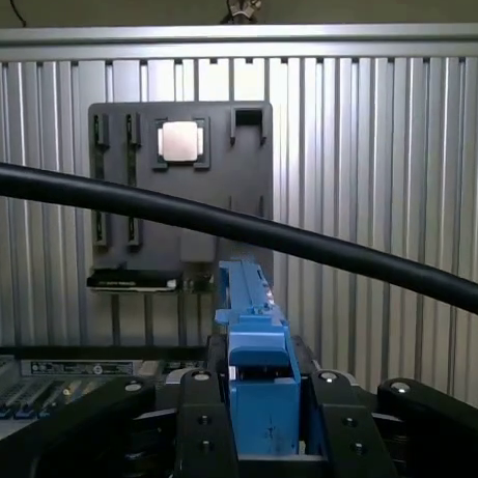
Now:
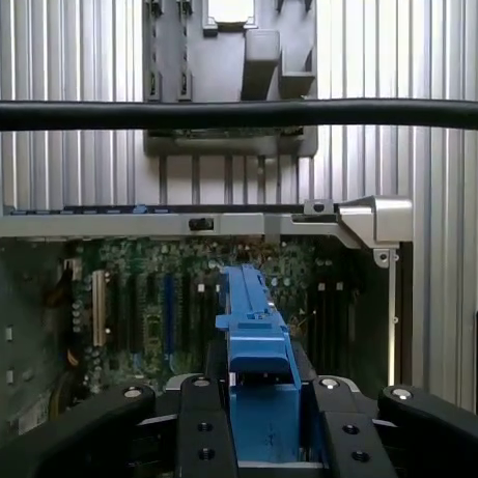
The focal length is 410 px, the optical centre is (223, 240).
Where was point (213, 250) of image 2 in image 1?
hidden
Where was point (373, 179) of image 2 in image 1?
[331, 315]
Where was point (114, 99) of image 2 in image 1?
[64, 235]
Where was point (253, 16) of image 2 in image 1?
[203, 153]
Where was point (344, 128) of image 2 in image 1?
[301, 263]
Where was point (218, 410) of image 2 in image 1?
on the gripper
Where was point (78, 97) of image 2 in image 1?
[27, 234]
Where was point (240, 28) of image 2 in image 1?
[190, 164]
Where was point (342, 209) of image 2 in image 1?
hidden
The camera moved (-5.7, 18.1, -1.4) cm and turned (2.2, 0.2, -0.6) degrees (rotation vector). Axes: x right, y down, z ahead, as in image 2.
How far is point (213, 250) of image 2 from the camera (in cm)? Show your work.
Match in image 1: hidden, so can't triangulate
Depth by eye ~ 47.7 cm
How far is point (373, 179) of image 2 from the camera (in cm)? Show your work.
Match in image 1: (331, 315)
Lens distortion: small
With the camera's turn undone = (331, 315) rotated by (-2.2, -0.2, 0.6) degrees = (329, 332)
Parallax in y = 332 - 179 = 153 px
Pixels from centre = 332 - 240 = 92 px
Depth = (focal length * move down - pixels from centre * move ahead) / parallax = (410 * 18.1 - 92 * (-1.4)) / 153 = (7421 - (-128.8)) / 153 = 7549.8 / 153 = 49.3 cm
